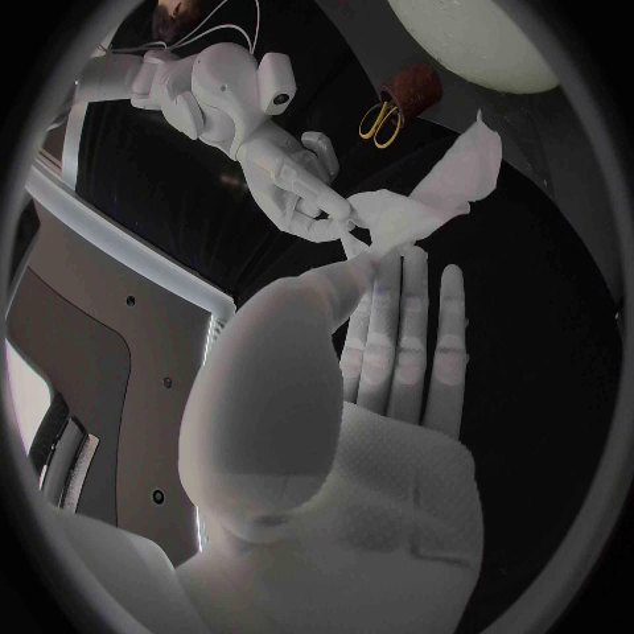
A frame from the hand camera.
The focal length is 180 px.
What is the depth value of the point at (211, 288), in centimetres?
141.8
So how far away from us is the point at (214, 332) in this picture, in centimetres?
134.5
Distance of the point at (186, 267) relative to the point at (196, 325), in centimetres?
42.3
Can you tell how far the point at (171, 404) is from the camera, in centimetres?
91.5
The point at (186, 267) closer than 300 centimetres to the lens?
yes
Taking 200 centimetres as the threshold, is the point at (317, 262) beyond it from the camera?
no
